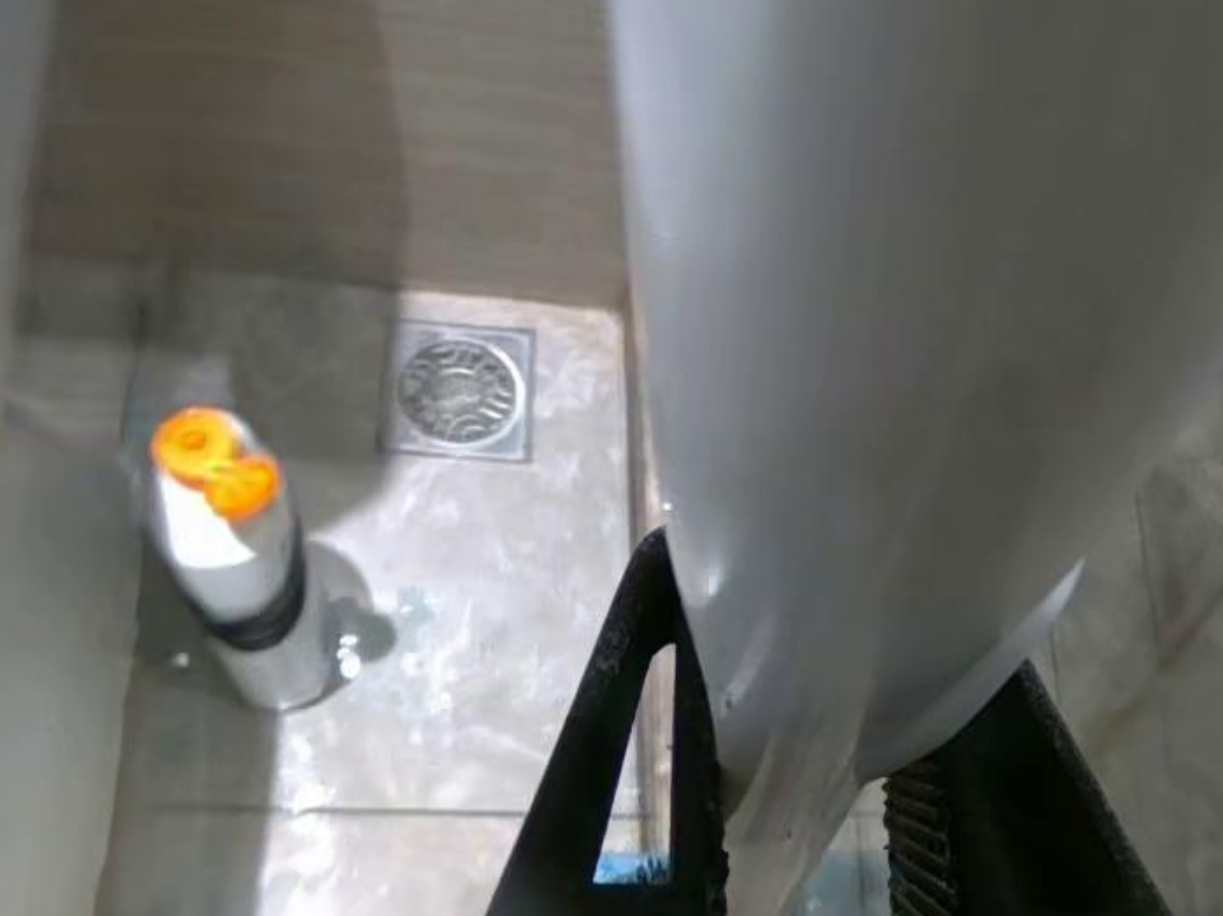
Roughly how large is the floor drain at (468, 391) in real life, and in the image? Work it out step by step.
Actual size ≈ 9.5 cm
Edge pixels: (389, 385), (529, 396)
Size in pixels = √((529 − 389)² + (396 − 385)²) = 140 px
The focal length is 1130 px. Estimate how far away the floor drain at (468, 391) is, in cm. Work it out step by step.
Depth = focal length × actual size / size in pixels = 1130 × 9.5 / 140 = 76.7 cm
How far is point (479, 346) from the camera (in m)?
0.79
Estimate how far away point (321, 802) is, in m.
0.67
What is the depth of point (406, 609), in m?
0.72
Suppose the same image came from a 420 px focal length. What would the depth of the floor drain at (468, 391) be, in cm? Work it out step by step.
Depth = focal length × actual size / size in pixels = 420 × 9.5 / 140 = 28.5 cm
